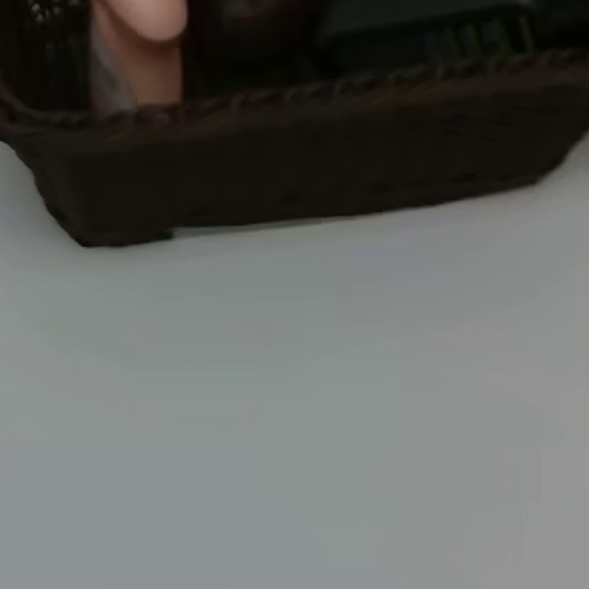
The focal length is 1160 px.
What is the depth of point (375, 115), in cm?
47.9
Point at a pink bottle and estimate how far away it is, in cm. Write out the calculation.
Position in the image: (140, 14)
Edges: (92, 35), (182, 35)
Size in pixels = 182 − 92 = 90 px
Physical size ≈ 4.0 cm
Depth = focal length × physical size ÷ size in pixels = 1160 × 4.0 ÷ 90 = 51.6 cm
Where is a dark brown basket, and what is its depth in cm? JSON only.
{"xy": [419, 136], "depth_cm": 50.1}
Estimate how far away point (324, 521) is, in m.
0.487
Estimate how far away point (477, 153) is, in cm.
52.3
